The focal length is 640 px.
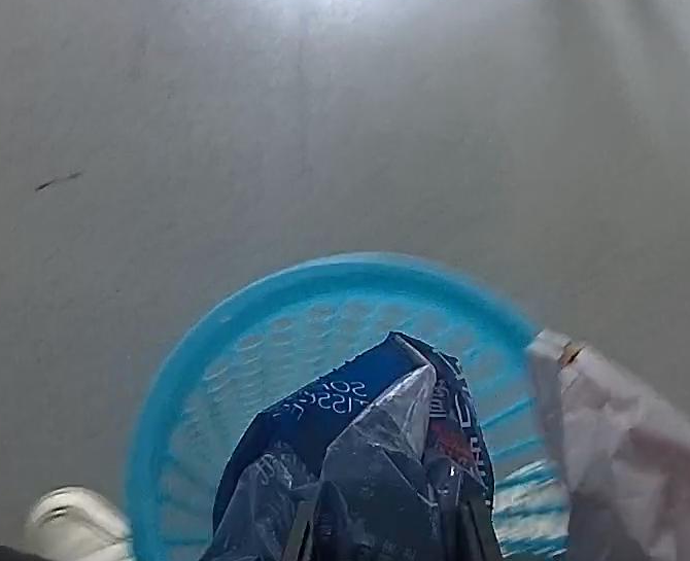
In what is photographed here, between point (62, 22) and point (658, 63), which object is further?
point (658, 63)

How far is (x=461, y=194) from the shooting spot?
2.271 ft

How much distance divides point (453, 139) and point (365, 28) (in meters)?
0.20

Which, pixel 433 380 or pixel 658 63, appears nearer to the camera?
pixel 433 380

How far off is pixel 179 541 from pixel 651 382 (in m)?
0.55

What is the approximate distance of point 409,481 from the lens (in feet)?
0.35

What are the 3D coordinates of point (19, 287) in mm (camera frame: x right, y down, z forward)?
(-316, -2, 561)

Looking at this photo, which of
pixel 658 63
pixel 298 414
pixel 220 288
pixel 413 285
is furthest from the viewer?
pixel 658 63

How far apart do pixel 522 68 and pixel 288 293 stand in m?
0.60

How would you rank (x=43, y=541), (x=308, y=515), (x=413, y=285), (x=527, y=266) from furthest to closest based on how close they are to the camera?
(x=527, y=266) > (x=43, y=541) > (x=413, y=285) > (x=308, y=515)

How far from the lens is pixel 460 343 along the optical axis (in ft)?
1.29

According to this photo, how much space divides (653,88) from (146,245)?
2.433 ft

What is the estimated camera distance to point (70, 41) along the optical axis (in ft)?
2.26

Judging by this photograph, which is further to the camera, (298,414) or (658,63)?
(658,63)

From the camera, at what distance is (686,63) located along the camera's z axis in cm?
89.9

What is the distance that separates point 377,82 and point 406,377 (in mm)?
658

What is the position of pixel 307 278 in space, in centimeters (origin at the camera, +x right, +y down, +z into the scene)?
(-2.0, -0.1, 34.6)

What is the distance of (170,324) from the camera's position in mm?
574

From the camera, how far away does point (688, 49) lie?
0.92m

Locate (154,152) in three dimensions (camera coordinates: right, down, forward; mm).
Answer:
(-201, -139, 646)

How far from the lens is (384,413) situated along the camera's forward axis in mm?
119

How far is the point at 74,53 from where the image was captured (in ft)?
2.25

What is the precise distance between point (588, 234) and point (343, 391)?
2.109 ft
